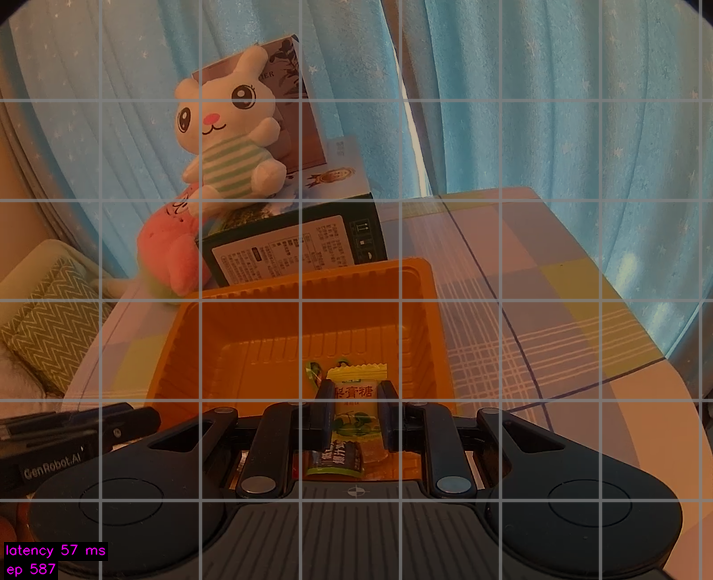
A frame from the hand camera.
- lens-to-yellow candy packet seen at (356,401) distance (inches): 5.0
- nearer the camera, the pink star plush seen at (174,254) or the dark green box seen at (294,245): dark green box
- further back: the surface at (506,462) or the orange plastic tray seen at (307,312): orange plastic tray seen at (307,312)
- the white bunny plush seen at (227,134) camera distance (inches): 11.5
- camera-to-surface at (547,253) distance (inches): 15.0
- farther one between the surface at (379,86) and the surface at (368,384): surface at (379,86)
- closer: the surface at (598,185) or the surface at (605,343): surface at (605,343)
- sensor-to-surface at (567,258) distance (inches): 14.5
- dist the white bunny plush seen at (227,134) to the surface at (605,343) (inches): 17.5
